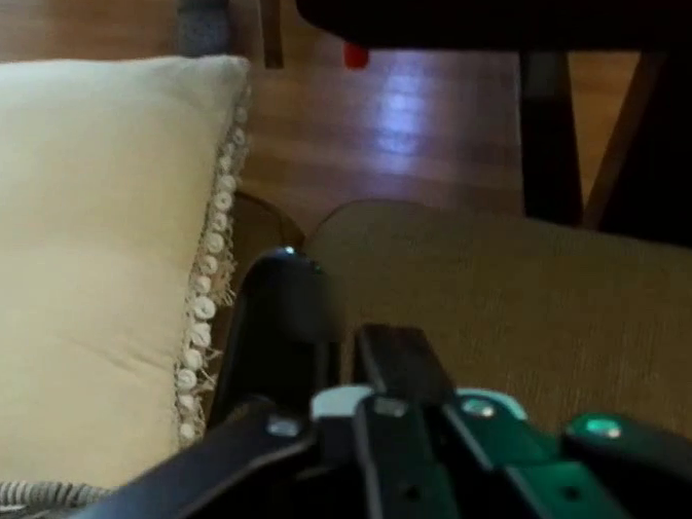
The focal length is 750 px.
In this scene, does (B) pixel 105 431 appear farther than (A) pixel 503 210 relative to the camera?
No

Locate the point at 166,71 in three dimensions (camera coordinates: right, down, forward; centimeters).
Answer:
(-13.9, -14.5, 57.8)

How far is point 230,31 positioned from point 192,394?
3.973 ft

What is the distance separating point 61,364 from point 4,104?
208mm

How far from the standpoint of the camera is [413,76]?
1.485 meters

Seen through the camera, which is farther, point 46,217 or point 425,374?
point 46,217

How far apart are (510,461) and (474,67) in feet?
4.766

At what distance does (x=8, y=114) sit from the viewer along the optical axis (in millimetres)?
505

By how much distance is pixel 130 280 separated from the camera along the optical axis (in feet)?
1.541

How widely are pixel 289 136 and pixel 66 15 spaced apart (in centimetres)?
64.4

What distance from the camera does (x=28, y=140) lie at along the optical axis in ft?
1.611

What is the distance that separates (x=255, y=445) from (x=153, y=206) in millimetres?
414

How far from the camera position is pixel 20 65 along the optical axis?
56.6 centimetres

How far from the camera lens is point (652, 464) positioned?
116 mm

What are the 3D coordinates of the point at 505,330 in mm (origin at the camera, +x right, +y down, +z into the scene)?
(115, 53, 572)

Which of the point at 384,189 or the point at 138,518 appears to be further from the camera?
the point at 384,189

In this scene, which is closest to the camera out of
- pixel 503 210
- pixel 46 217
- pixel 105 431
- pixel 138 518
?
pixel 138 518

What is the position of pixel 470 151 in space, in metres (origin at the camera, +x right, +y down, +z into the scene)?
(0.210, -0.185, 1.355)

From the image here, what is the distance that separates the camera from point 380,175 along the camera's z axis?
4.363 ft

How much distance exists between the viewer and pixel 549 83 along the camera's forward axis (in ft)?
4.272

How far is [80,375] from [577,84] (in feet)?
3.841

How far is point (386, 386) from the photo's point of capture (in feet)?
0.453

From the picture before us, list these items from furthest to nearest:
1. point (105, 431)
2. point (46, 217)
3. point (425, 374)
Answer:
point (46, 217) → point (105, 431) → point (425, 374)
